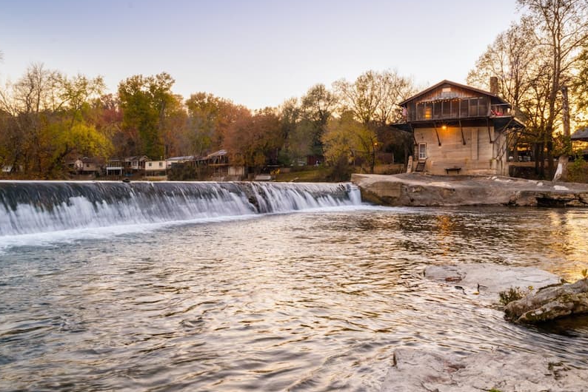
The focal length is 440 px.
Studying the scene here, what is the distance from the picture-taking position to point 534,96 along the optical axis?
36399mm

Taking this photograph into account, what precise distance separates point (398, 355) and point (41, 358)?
3.13 m

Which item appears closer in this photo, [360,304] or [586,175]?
[360,304]

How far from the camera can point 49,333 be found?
463cm

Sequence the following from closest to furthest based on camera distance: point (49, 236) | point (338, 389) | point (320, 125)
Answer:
point (338, 389), point (49, 236), point (320, 125)

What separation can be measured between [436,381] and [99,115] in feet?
278

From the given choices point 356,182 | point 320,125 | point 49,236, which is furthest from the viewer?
point 320,125

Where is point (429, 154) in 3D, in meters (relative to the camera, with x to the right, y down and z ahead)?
(12.21, -3.79, 39.38)

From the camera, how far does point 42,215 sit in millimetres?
14451

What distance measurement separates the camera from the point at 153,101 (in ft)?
249

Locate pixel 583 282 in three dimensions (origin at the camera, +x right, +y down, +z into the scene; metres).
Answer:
(3.55, 1.06, 5.42)

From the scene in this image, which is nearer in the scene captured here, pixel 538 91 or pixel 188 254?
pixel 188 254

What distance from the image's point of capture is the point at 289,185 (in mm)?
26541

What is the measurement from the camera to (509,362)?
339cm

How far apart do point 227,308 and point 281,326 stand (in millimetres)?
957

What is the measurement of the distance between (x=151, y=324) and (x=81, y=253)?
600 cm

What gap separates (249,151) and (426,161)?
28773mm

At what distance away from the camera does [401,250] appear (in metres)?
10.5

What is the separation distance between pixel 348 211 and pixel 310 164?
156ft

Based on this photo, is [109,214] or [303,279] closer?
[303,279]

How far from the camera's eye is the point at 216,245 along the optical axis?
11.4m

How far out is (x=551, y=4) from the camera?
31.4m

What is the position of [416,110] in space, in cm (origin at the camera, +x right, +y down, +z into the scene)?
(1096, -768, 3905)
